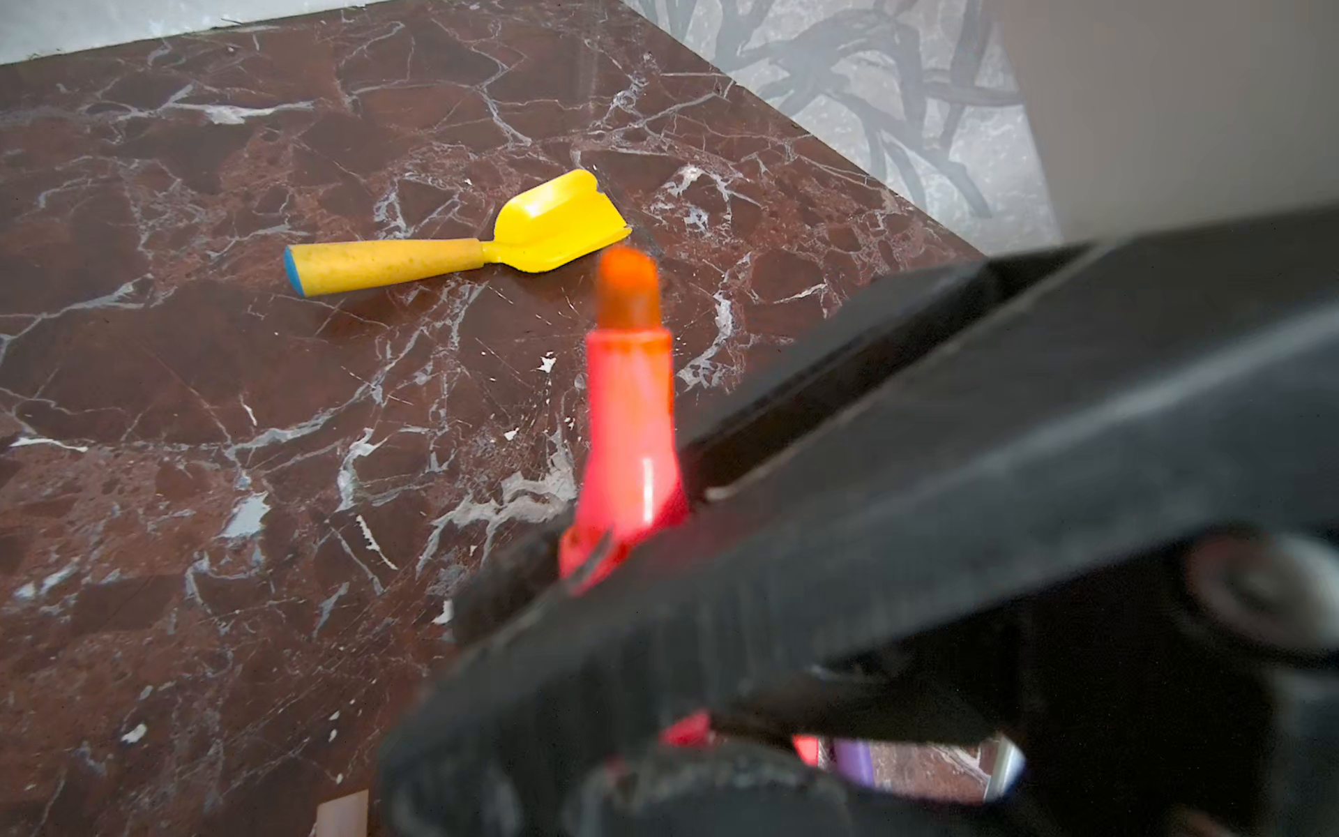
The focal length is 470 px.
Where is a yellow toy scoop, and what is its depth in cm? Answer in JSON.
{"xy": [560, 219], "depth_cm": 33.5}
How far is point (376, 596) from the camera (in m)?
0.210
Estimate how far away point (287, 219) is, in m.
0.300
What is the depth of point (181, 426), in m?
0.227
